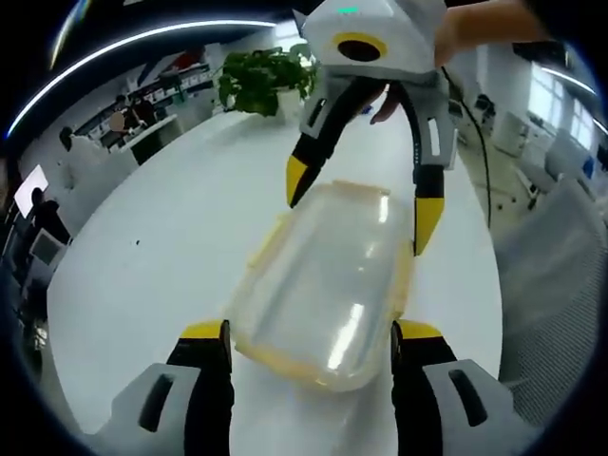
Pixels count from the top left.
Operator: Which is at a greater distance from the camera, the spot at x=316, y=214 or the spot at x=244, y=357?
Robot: The spot at x=316, y=214
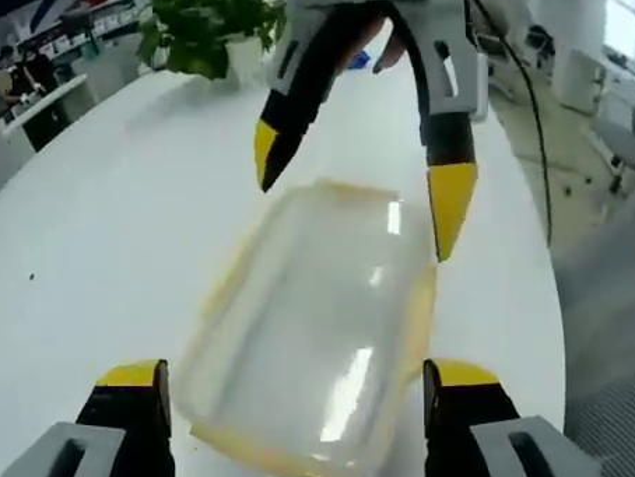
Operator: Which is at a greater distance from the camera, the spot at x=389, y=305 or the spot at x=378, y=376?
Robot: The spot at x=389, y=305
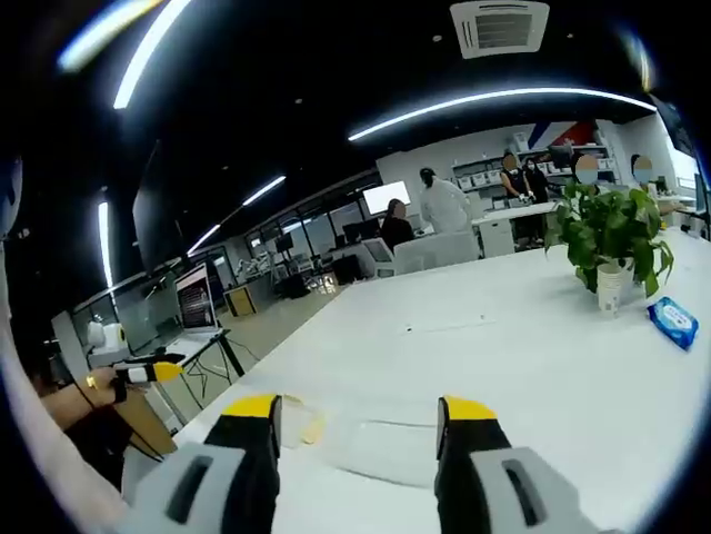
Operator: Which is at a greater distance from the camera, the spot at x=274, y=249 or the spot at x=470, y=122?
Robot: The spot at x=274, y=249
